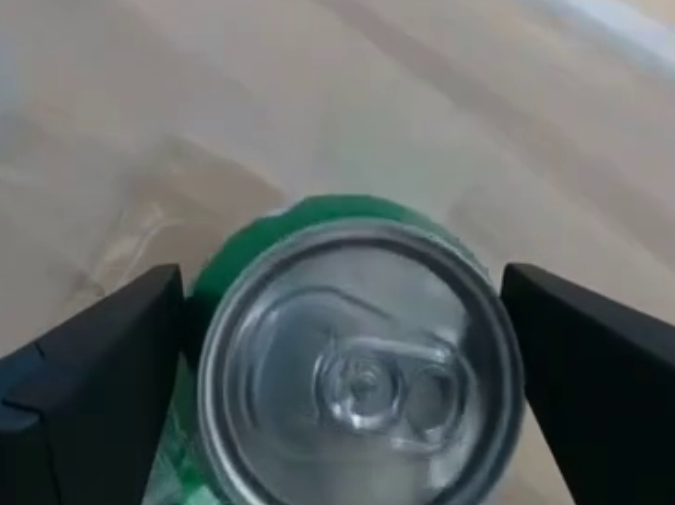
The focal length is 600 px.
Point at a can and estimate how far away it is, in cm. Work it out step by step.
Position in the image: (358, 360)
Edges: (195, 357), (517, 354)
Span in pixels = sqrt((517 - 195)^2 + (357 - 354)^2) = 322 px
Real span: about 5.1 cm
Distance = focal length * real span / span in pixels = 600 * 5.1 / 322 = 9.5 cm
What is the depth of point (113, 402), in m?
0.074
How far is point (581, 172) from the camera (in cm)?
21.8
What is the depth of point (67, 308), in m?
0.193
